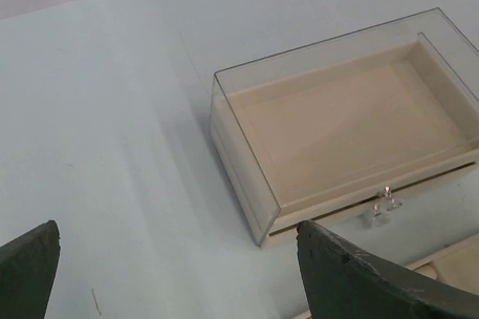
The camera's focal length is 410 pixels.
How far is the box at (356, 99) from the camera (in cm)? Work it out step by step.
Actual size ≈ 14.5 cm
Edge pixels: (336, 38), (386, 186)
Size in pixels = sqrt((386 - 336)^2 + (186 - 38)^2) = 156 px
Depth = focal length * actual size / size in pixels = 410 * 14.5 / 156 = 38.1 cm
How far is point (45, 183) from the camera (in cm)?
42.3
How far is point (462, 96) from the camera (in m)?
0.387
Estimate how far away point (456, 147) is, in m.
0.387
